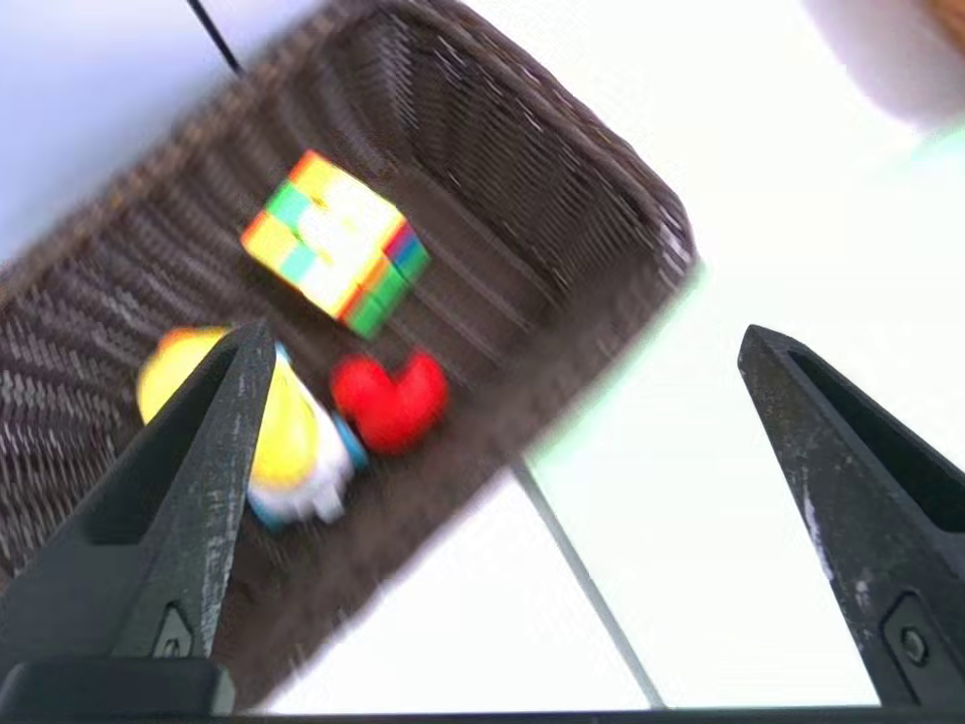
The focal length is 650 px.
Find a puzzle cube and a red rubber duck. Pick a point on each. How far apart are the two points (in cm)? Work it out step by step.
Puzzle cube: pixel (335, 241), depth ~ 30.6 cm
Red rubber duck: pixel (390, 402), depth ~ 30.1 cm
Difference across the image ~ 8.0 cm
Depth difference = 30.6 - 30.1 = 0.5 cm
Total distance = sqrt(difference across the image**2 + depth difference**2) = sqrt(8.0**2 + 0.5**2) = 8.0 cm
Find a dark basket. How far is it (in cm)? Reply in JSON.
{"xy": [521, 181], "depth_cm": 31.2}
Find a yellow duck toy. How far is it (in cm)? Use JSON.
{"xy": [290, 433], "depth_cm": 27.6}
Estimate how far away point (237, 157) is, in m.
0.30
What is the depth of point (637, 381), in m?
0.33
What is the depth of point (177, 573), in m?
0.08
